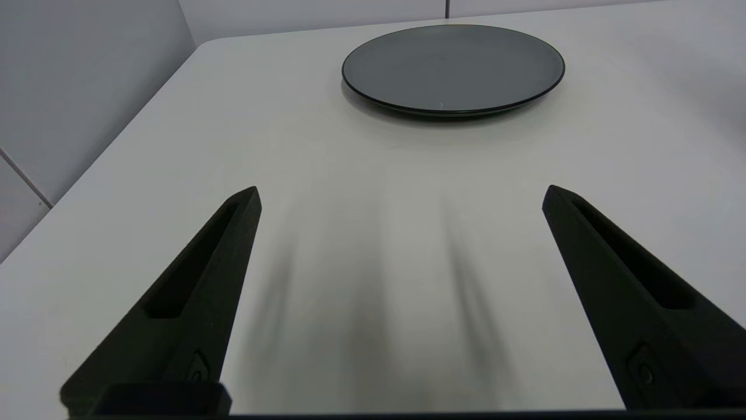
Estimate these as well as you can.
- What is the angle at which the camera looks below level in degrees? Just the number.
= 42
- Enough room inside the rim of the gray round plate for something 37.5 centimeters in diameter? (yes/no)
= no
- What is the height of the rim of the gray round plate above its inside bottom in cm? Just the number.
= 1.6
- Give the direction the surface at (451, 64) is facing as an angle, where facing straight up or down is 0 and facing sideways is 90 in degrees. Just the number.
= 2
